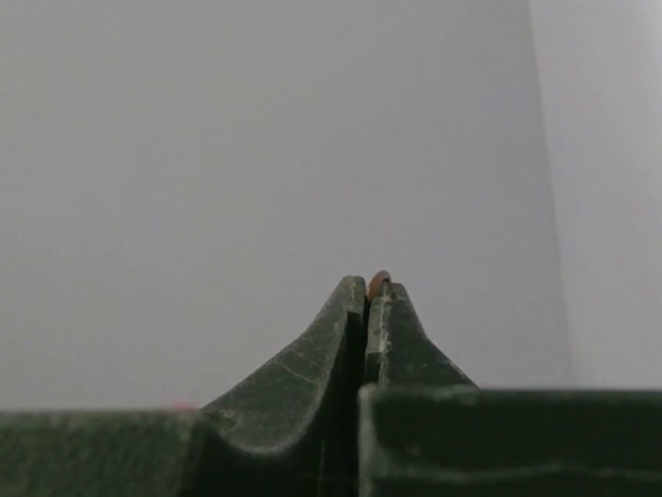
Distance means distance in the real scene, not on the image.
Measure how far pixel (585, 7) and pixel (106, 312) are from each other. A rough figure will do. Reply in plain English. Straight line: 56 cm.
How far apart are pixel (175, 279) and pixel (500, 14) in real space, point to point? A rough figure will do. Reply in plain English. roughly 43 cm
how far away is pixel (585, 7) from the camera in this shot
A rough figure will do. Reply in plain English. About 55 cm from the camera.
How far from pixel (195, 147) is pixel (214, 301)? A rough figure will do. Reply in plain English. Best guess: 17 cm.
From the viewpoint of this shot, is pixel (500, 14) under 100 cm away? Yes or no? Yes.
